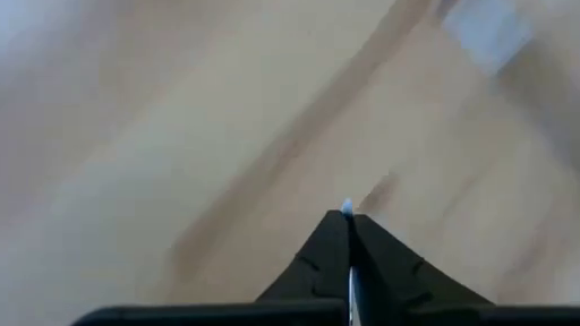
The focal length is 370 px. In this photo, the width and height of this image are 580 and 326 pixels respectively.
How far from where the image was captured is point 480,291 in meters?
0.140

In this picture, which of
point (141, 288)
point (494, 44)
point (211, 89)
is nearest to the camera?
point (141, 288)

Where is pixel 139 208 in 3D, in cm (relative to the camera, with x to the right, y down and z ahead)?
(-5.4, 1.7, 13.6)

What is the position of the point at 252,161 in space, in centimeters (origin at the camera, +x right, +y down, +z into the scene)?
(-1.5, -0.1, 14.6)

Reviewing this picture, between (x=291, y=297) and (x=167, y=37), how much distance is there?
13.2cm

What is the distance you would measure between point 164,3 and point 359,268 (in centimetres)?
13.8

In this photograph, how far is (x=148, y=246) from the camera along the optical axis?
0.436ft

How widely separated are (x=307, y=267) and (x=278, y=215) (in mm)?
70

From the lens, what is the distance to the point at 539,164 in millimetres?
159

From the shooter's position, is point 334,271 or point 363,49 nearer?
point 334,271

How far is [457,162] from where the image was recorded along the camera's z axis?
0.507 ft

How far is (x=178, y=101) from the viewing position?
0.489ft

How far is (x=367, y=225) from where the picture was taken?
96 mm

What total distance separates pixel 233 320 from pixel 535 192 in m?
0.165

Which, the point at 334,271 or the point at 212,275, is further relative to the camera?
the point at 212,275

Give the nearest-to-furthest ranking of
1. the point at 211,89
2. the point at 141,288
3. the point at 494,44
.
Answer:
the point at 141,288 < the point at 211,89 < the point at 494,44

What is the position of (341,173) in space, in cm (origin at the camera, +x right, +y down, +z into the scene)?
(2.1, 0.4, 14.8)

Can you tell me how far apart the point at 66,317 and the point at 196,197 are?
56mm

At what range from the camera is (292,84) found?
0.157 metres

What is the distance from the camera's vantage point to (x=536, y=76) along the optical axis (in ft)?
0.567

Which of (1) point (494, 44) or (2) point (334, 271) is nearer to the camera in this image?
(2) point (334, 271)

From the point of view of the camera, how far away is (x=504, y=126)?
0.162 meters

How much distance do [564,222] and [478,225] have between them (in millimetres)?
43
